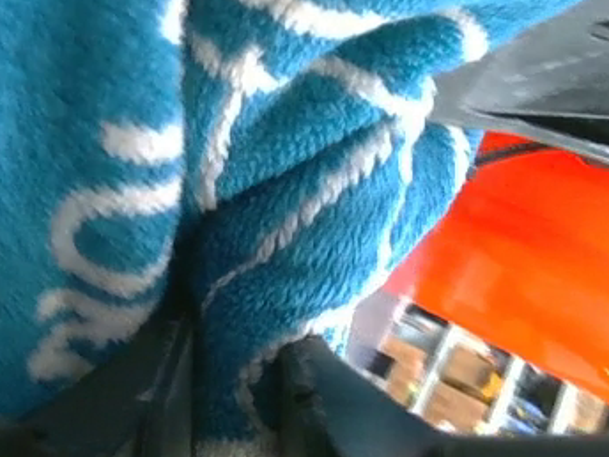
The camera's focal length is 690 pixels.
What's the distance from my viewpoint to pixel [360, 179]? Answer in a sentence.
The distance between the lens and pixel [360, 179] is 4.3 inches.
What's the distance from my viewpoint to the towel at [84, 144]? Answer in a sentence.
The distance between the lens and the towel at [84, 144] is 3.9 inches.
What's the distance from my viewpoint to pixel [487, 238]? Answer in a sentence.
The distance between the lens and pixel [487, 238] is 33.4 inches.
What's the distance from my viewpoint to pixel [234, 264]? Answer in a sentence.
The distance between the lens and pixel [234, 264] is 4.5 inches.
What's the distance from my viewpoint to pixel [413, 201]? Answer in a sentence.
The distance between the lens and pixel [413, 201] is 5.0 inches.
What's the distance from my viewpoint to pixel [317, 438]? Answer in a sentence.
The distance between the lens and pixel [317, 438] is 2.9 inches.
